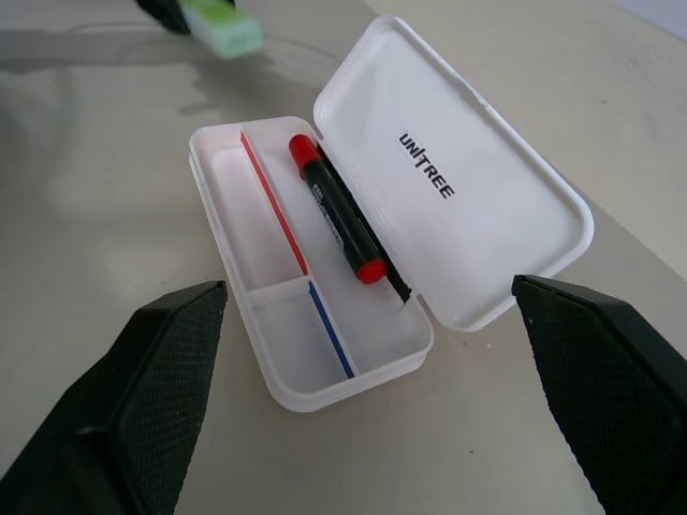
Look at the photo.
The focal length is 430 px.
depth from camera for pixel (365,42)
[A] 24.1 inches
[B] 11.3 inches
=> B
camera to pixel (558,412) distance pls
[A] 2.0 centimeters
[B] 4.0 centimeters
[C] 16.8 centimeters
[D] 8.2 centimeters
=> D
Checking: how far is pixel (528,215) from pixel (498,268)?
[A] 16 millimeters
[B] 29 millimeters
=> B
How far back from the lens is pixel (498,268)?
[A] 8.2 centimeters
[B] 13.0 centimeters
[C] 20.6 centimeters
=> C
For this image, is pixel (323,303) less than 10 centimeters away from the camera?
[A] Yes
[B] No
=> B
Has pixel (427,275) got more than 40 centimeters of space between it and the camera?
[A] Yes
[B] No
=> B
